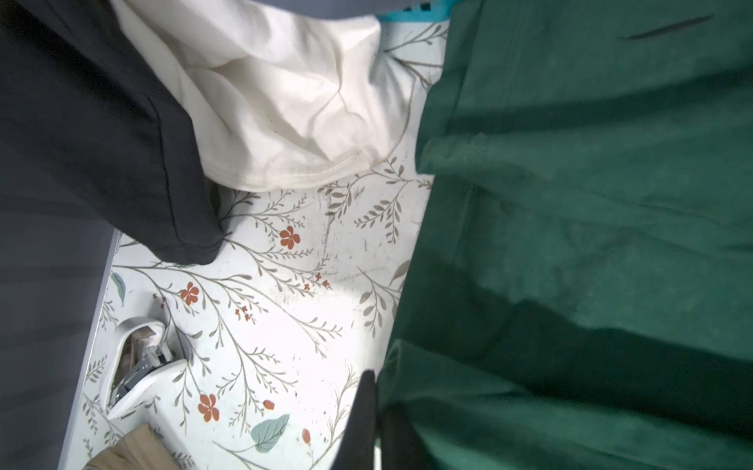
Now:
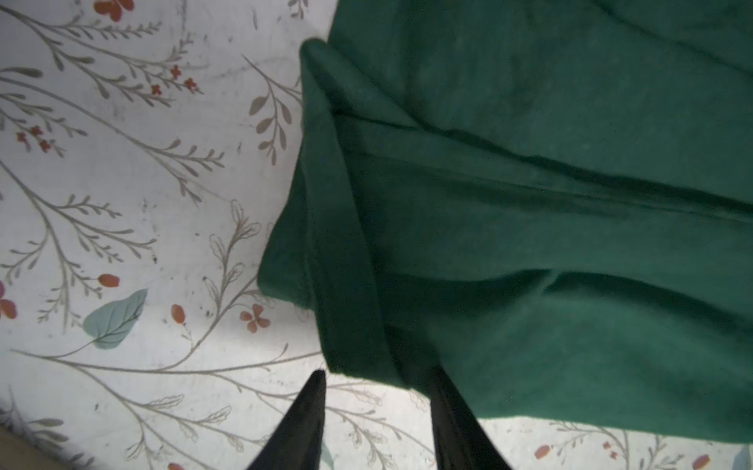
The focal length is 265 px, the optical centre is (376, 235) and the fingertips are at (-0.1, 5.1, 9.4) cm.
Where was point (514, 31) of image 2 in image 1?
[554, 248]
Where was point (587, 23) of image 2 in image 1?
[623, 241]
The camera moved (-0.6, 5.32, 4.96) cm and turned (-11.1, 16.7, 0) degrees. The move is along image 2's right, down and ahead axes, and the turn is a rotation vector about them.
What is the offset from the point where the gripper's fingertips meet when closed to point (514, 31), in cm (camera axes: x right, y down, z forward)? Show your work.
Match in image 1: (554, 248)
Lens distortion: small, but non-square pixels can throw off triangulation
Depth by eye ~ 9.6 cm
Right of the camera ~ 5.0 cm
Down from the camera ~ -7.0 cm
Offset = (right, down, depth) - fingertips = (5.0, -7.0, 9.6) - (-0.1, 5.1, 9.4) = (5.1, -12.1, 0.2) cm
Between the fingers? no
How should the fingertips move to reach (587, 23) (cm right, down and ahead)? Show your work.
Match in image 1: (623, 241)
Lens distortion: small
Without the rotation = (623, 241) rotated by (11.1, -16.7, 0) degrees = (509, 193)
Shift in y = 193 - 23 = 170 px
Pixels from centre = 193 - 235 = -42 px
Depth = (focal length * move down - pixels from centre * move ahead) / shift = (265 * 5.32 - (-42) * 4.96) / 170 = (1409.8 - (-208.32)) / 170 = 1618.12 / 170 = 9.5 cm
Right of the camera ~ 7.6 cm
Down from the camera ~ -7.2 cm
Offset = (right, down, depth) - fingertips = (7.6, -7.2, 9.5) - (-0.1, 5.1, 9.4) = (7.7, -12.3, 0.1) cm
Between the fingers? no
